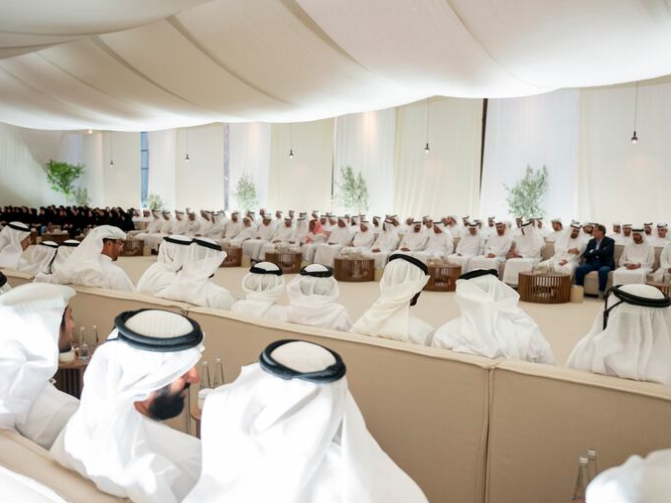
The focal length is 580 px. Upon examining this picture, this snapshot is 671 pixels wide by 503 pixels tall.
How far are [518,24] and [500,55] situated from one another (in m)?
1.12

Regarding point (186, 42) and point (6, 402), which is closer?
point (6, 402)

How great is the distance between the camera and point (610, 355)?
2.55m

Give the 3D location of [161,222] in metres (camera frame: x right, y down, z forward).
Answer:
(-4.60, -0.76, 15.30)

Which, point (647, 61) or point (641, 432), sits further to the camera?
point (647, 61)

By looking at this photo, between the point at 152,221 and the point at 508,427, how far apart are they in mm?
14594

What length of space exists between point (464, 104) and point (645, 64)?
556cm

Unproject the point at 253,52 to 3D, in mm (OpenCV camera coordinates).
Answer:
(-1316, -3206, 9301)

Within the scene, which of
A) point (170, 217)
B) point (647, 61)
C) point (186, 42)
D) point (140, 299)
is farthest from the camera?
point (170, 217)

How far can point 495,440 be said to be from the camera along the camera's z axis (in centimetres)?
242

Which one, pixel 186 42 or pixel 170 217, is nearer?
pixel 186 42

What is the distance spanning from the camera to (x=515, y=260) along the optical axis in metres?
9.40

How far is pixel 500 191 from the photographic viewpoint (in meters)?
12.9

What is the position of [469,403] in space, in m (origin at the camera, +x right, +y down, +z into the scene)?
(0.57, 0.65, 2.48)

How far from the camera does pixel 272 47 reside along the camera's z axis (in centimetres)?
902

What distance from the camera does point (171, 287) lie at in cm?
452

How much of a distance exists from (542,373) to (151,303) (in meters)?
2.51

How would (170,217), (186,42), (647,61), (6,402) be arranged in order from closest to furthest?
(6,402) → (647,61) → (186,42) → (170,217)

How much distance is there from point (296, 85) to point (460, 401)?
9.01m

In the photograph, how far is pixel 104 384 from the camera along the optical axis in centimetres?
160

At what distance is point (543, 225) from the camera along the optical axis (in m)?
12.0

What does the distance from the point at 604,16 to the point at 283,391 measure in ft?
21.6

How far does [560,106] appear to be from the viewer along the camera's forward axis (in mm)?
12041
